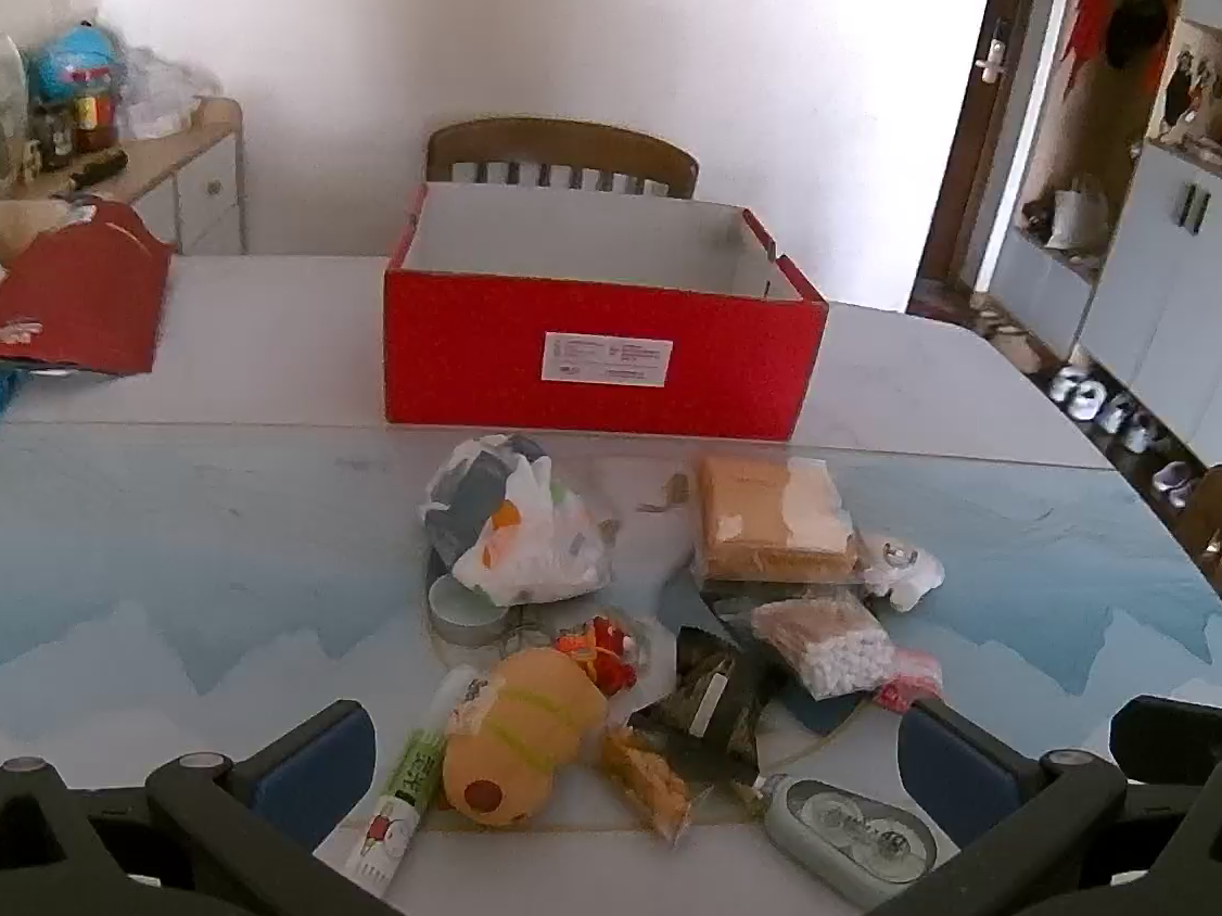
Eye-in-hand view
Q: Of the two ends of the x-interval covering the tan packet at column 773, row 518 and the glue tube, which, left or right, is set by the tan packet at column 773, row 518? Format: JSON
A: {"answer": "right"}
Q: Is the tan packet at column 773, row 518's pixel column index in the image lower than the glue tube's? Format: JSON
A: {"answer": "no"}
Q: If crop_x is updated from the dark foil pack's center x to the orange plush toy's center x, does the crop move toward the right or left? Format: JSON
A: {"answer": "left"}
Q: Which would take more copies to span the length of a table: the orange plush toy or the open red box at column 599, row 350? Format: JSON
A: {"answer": "the orange plush toy"}
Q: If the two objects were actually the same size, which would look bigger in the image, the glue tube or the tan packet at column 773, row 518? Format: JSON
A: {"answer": "the glue tube"}
